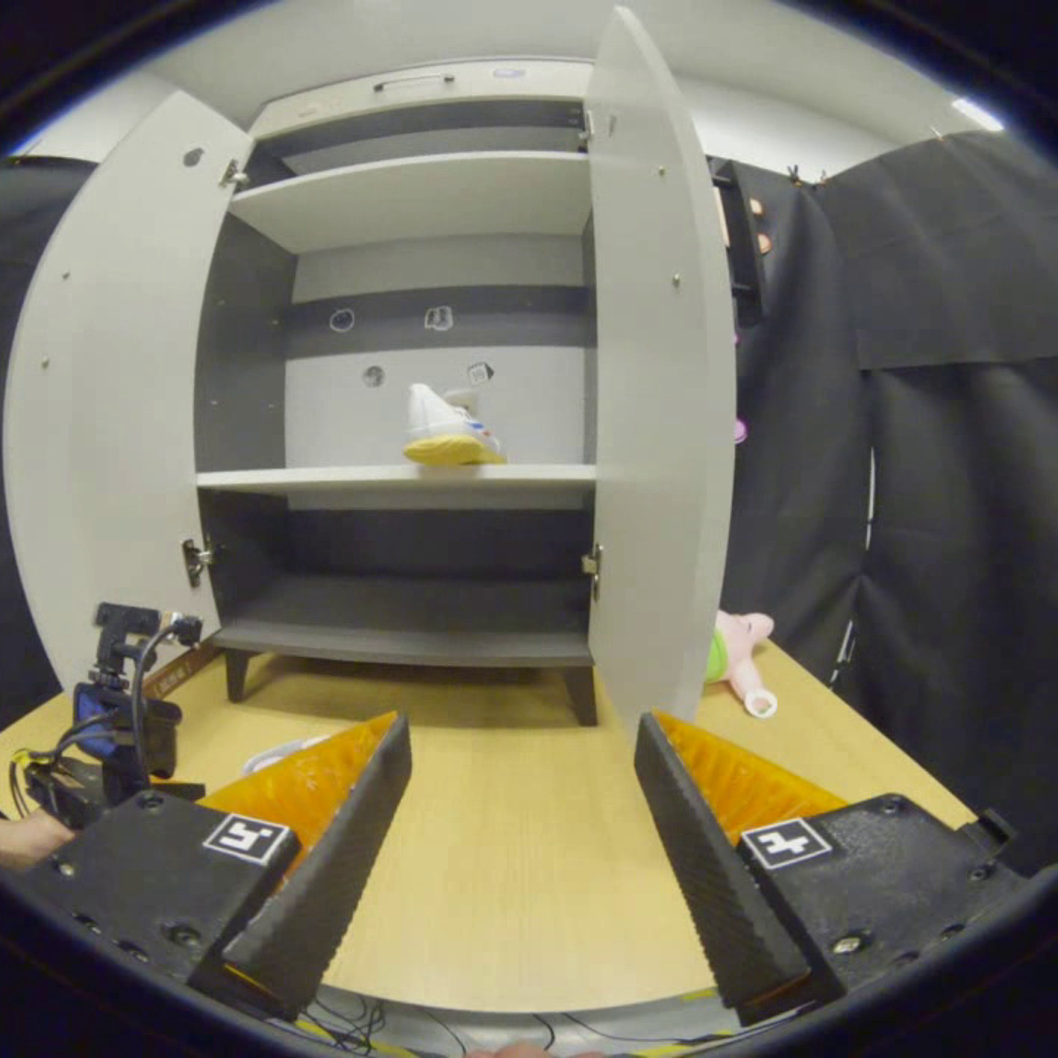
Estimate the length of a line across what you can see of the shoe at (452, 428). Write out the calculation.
True size ≈ 7.3 cm
Opposite edges: (407, 423), (488, 432)
Size in the image = √((488 - 407)² + (432 - 423)²) = 81 px
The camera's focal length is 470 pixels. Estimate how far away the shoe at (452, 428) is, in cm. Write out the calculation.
Distance = focal length × true size / size in the image = 470 × 7.3 / 81 = 42.4 cm
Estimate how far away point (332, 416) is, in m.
0.695
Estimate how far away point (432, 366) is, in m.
0.677
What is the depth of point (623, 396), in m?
0.349
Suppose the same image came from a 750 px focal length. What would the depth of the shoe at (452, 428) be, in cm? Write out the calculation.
Distance = focal length × true size / size in the image = 750 × 7.3 / 81 = 67.6 cm
